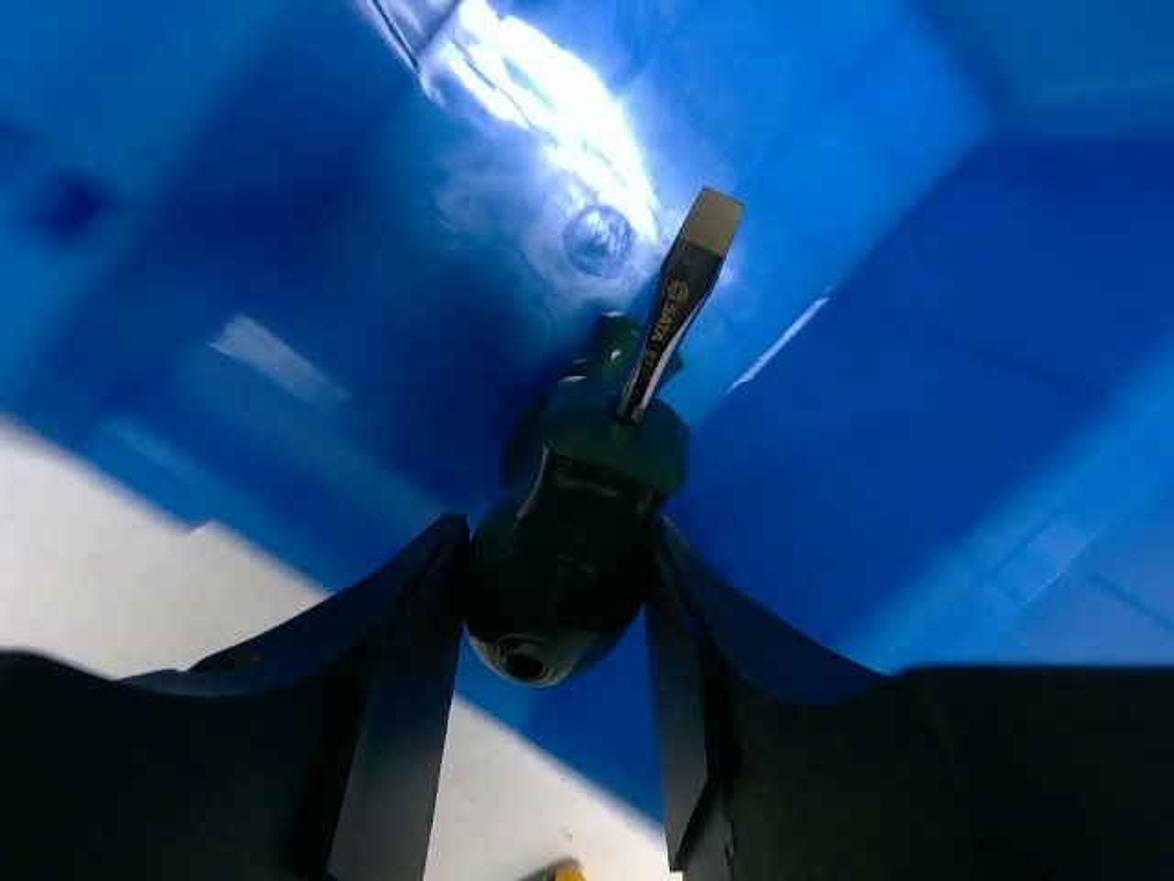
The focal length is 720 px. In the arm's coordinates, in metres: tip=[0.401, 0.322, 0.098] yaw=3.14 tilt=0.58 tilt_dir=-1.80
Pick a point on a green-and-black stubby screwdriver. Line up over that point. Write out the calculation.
Green-and-black stubby screwdriver: pixel (597, 441)
Going straight down, the gripper lands at: (557, 531)
Gap right in the picture ≈ 0.005 m
Gap up in the picture ≈ 0.026 m
Picture right, in the arm's axes = (cos(yaw), sin(yaw)) = (cos(3.14), sin(3.14)) = (-1.000, 0.002)
Picture up, in the arm's axes = (-sin(yaw), cos(yaw)) = (-0.002, -1.000)
Move = gap right * picture right + gap up * picture up = 0.005 * (-1.000, 0.002) + 0.026 * (-0.002, -1.000) = (-0.005, -0.026) m
New position = tip + move = (0.401, 0.322) + (-0.005, -0.026) = (0.396, 0.296) m
Length of the move = sqrt((-0.005)^2 + (-0.026)^2) = 0.026 m
Lined up before the move (within 0.02 m)? 0.026 >= 0.02, so no
